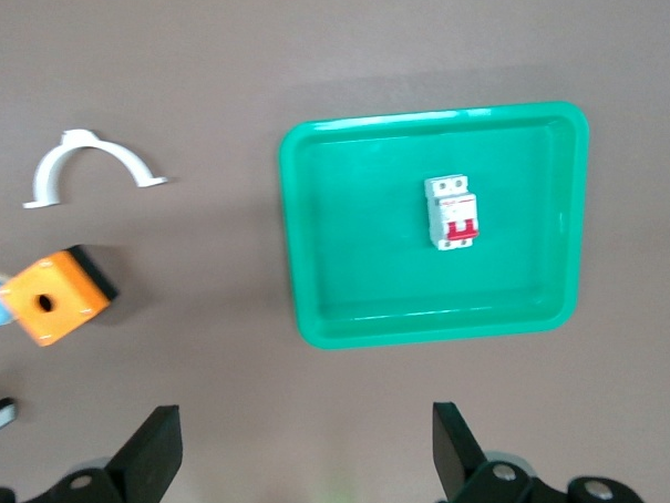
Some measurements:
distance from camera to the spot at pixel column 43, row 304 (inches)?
Around 18.0 inches.

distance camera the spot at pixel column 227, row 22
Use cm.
Around 44.2 centimetres.

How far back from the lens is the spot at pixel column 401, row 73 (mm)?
Around 458 millimetres.

